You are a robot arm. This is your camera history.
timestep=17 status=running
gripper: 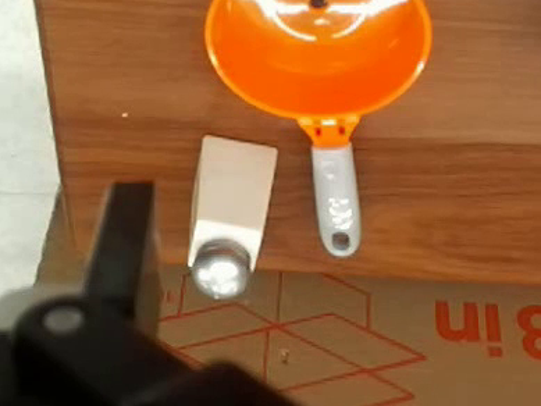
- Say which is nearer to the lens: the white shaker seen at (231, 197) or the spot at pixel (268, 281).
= white shaker seen at (231, 197)
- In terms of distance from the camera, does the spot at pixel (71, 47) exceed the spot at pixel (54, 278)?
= no
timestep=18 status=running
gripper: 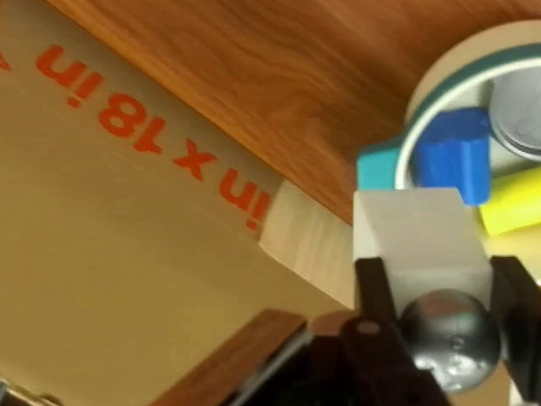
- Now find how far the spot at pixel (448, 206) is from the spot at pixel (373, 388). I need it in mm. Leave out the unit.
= 109
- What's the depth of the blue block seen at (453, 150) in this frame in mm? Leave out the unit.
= 302
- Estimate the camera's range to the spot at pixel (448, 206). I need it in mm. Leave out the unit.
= 193
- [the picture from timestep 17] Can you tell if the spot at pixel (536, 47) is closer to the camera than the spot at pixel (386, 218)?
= yes
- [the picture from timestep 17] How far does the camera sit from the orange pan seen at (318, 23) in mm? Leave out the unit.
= 422
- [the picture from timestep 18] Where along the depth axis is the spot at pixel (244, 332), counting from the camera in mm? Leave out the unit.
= 124
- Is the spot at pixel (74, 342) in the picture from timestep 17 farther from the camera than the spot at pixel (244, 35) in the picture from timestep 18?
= no
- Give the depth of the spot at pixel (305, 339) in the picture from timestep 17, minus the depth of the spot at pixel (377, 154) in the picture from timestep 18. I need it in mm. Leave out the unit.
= 250
